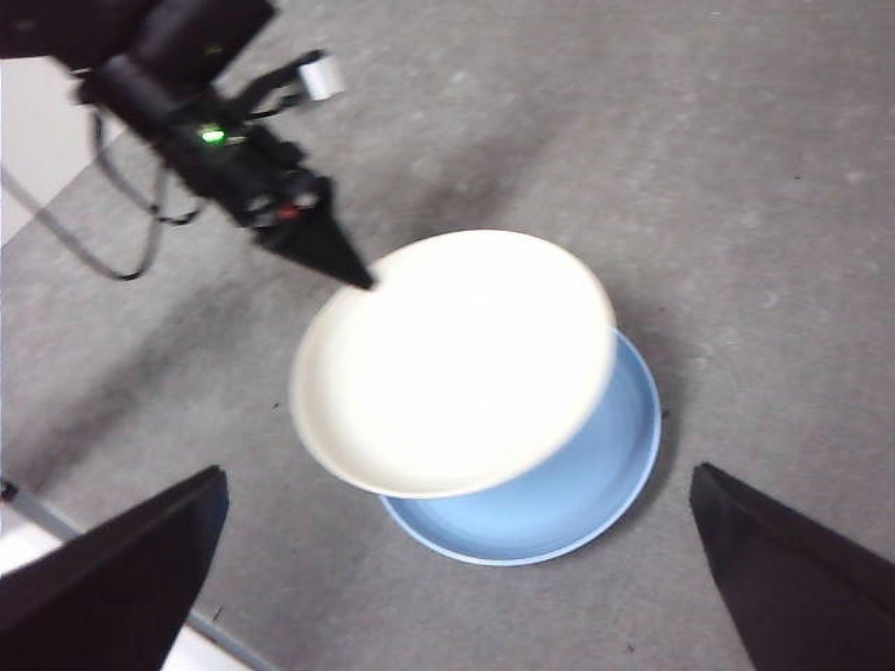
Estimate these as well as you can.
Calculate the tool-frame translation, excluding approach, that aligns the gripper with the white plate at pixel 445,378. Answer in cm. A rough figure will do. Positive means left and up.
(1, -10)
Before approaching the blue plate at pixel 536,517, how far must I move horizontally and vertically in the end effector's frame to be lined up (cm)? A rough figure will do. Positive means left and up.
(-5, -18)
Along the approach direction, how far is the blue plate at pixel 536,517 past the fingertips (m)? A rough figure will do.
0.23
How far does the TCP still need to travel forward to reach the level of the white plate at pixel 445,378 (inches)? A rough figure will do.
10
